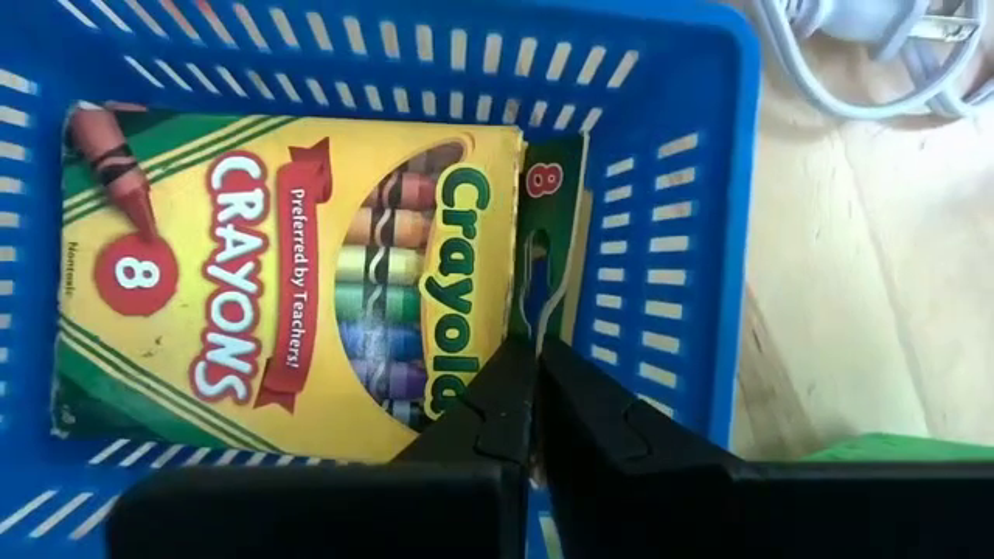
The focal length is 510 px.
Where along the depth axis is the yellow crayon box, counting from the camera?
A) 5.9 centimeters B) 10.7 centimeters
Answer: B)
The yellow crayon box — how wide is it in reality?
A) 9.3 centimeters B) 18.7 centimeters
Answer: A)
